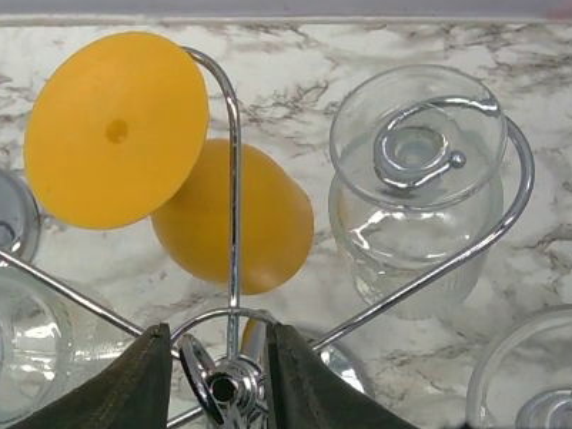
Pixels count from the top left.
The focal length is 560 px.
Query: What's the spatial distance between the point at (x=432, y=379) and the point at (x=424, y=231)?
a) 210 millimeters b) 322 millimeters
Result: b
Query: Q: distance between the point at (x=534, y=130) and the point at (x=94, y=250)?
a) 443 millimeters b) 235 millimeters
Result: a
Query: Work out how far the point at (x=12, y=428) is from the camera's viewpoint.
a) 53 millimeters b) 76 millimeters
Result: b
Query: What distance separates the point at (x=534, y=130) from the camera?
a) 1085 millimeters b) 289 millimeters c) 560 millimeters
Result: c
